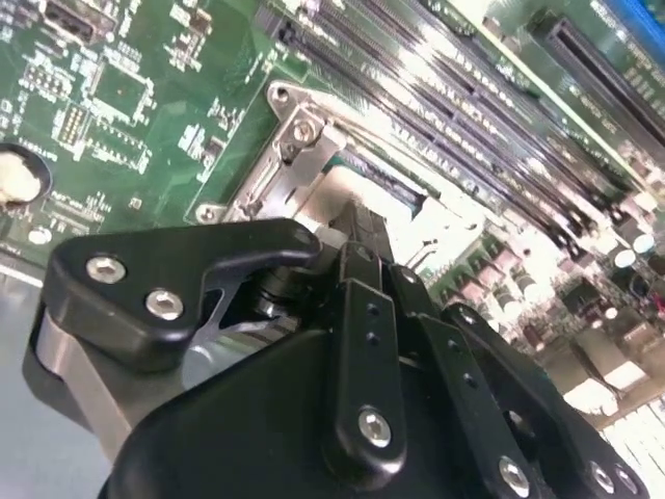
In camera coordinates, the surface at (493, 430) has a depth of 7.2 cm.
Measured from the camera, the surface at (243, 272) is 9.6 cm away.
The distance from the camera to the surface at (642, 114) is 14.5 cm.
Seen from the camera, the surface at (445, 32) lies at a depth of 13.2 cm.
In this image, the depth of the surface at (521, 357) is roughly 10.8 cm.
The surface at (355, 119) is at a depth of 14.7 cm.
